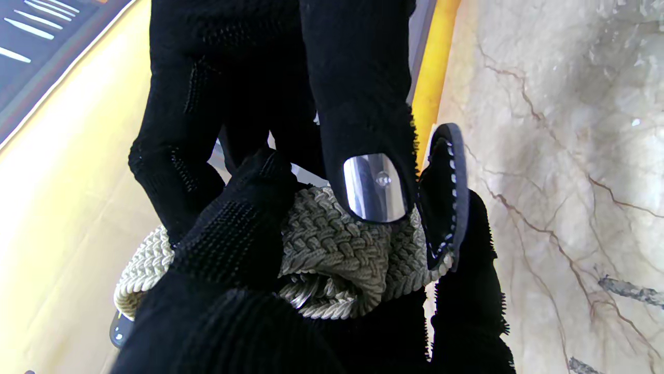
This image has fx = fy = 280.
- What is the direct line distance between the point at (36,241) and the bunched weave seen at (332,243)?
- Approximately 47.5 cm.
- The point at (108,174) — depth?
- Approximately 41.5 cm.
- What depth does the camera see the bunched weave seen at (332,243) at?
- Approximately 9.3 cm.
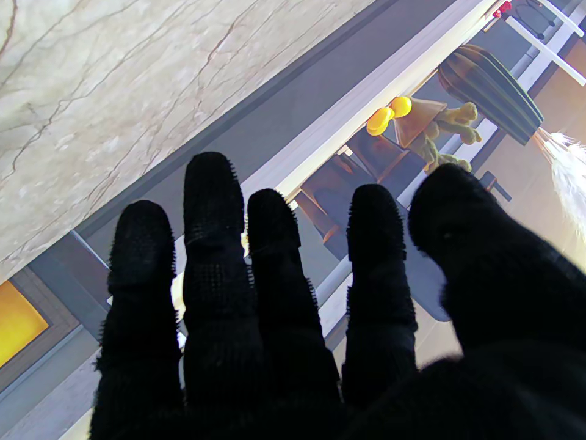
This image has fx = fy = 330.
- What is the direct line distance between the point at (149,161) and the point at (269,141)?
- Approximately 15.0 cm.
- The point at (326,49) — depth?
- Approximately 49.4 cm.
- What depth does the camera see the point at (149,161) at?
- Approximately 36.7 cm.
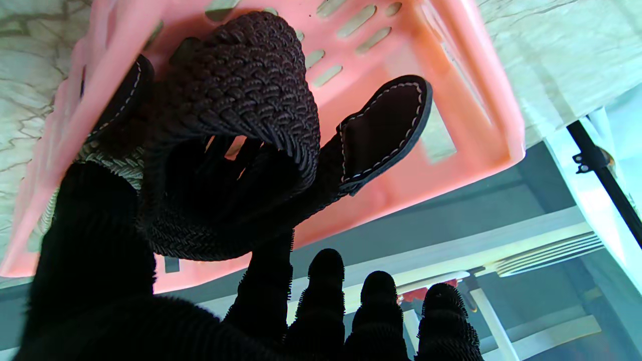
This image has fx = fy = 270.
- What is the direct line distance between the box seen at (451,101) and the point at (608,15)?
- Approximately 14.6 cm.
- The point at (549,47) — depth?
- Approximately 18.0 cm.
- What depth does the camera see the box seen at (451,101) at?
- Approximately 12.2 cm.
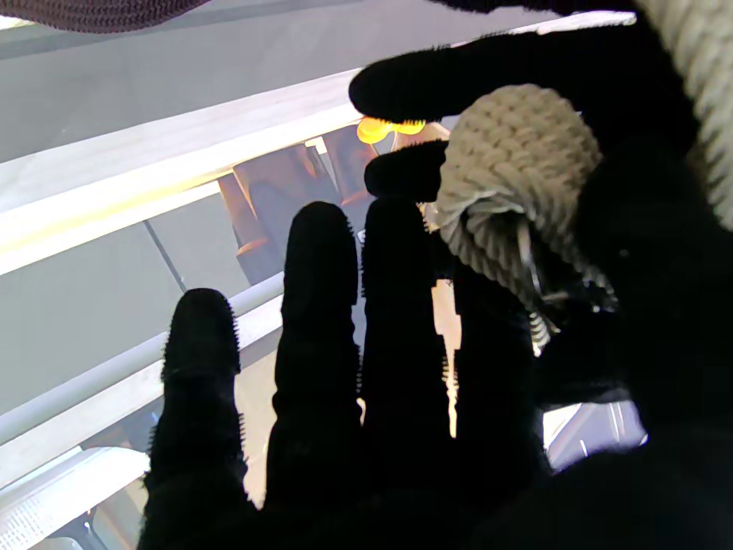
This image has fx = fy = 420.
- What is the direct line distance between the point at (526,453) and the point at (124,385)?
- Approximately 32.6 cm.
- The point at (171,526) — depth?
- Approximately 9.2 cm.
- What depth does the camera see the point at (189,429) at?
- Approximately 11.2 cm.
